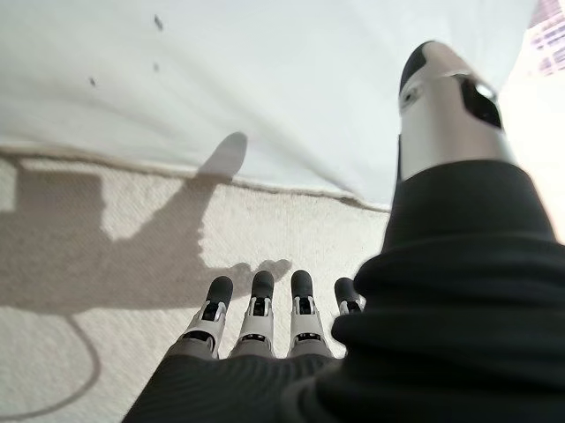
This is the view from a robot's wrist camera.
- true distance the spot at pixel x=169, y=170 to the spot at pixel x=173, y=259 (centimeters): 4.9
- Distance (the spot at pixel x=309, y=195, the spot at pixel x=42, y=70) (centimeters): 15.0
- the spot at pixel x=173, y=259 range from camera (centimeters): 15.1
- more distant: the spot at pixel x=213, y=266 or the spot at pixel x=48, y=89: spot at pixel x=213, y=266
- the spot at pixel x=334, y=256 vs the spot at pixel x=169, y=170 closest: spot at pixel x=169, y=170
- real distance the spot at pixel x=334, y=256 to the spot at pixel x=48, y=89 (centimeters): 18.3
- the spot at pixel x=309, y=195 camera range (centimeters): 19.1
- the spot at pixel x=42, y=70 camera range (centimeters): 11.0
